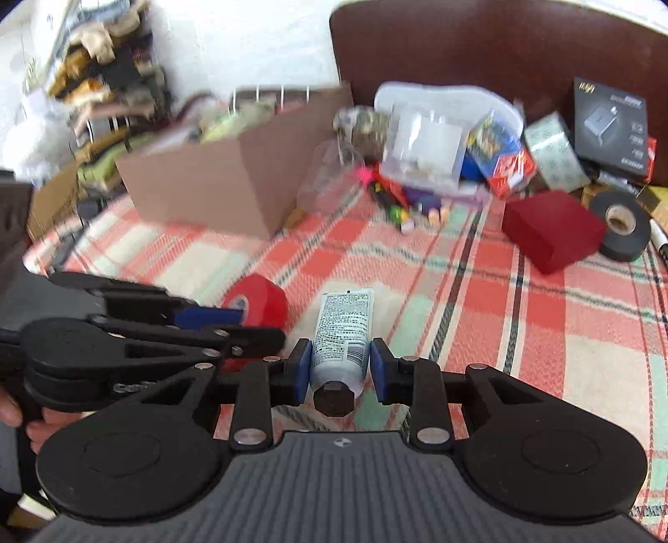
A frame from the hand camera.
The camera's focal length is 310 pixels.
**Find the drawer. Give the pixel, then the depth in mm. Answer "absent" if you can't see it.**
absent

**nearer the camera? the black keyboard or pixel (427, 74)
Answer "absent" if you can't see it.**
absent

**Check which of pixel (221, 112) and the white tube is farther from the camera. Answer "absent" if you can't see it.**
pixel (221, 112)

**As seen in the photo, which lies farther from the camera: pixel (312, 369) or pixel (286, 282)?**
pixel (286, 282)

